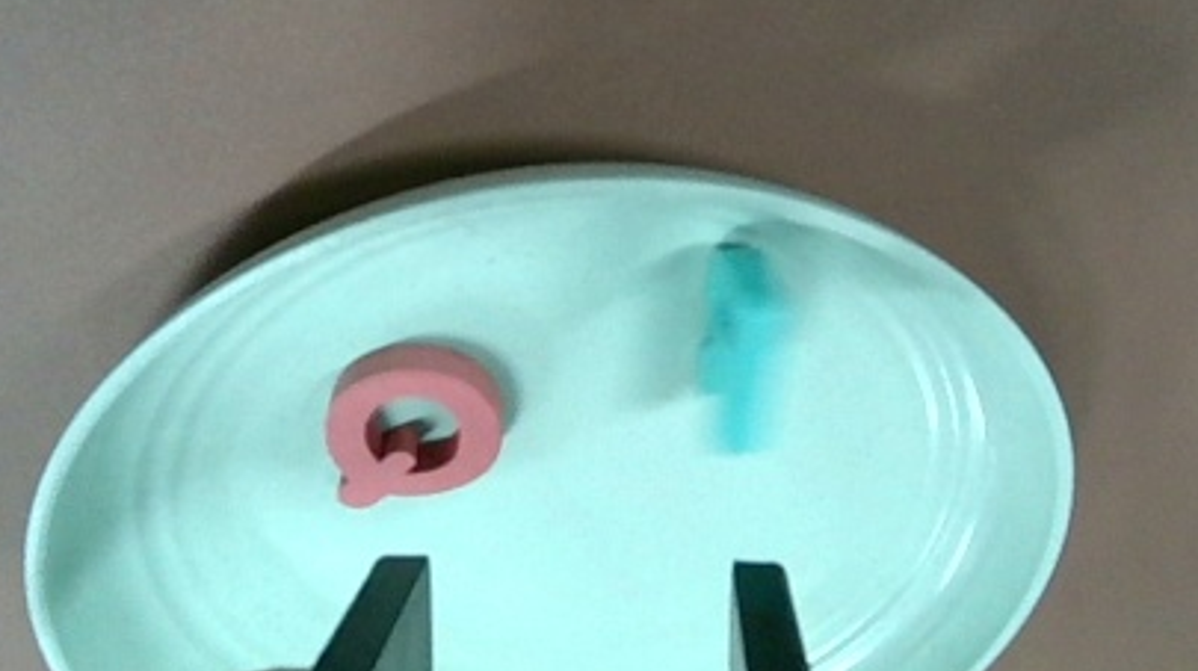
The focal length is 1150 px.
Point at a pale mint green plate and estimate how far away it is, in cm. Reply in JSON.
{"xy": [199, 554], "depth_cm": 23.3}
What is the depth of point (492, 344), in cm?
21.3
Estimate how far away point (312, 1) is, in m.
0.17
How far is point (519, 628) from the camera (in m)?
0.26
